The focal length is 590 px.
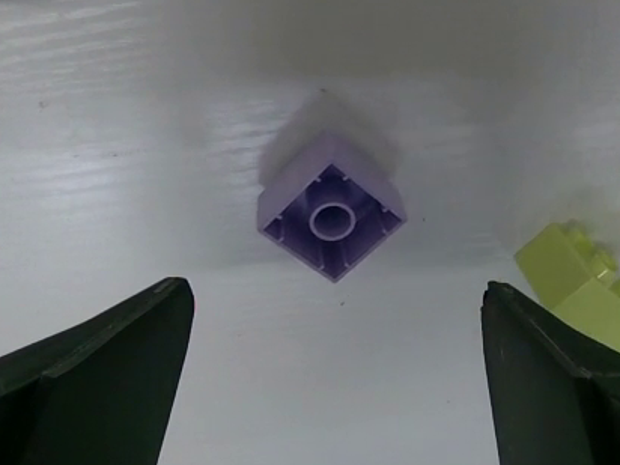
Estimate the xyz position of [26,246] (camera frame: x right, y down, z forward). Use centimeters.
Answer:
(-9.1, 0.4, 19.5)

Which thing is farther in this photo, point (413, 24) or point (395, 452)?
point (395, 452)

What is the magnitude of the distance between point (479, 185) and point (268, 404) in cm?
12.5

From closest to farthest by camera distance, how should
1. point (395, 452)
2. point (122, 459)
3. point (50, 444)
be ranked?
point (50, 444) → point (122, 459) → point (395, 452)

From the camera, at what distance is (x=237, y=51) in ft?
0.535

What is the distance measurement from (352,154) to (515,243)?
0.240 ft

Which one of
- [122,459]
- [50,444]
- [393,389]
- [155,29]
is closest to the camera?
[50,444]

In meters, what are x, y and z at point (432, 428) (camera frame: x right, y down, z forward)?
(0.055, 0.088, 0.264)

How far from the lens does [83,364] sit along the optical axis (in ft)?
0.320

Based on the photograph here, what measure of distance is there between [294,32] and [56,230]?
98mm

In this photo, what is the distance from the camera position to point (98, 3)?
15.4 centimetres

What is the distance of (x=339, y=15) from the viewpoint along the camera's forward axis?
159 millimetres

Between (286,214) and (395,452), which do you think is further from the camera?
(395,452)

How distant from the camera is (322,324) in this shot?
0.731ft

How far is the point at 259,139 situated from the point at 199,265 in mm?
52

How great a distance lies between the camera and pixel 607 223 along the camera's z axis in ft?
0.669

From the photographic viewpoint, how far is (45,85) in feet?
0.543

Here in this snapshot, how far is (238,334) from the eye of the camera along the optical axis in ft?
0.732

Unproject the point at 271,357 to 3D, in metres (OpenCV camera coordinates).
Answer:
(-0.015, 0.048, 0.231)

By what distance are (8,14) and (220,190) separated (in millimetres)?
73

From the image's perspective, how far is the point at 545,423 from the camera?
91 millimetres

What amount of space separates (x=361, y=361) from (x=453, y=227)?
70 millimetres

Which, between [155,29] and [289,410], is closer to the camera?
[155,29]
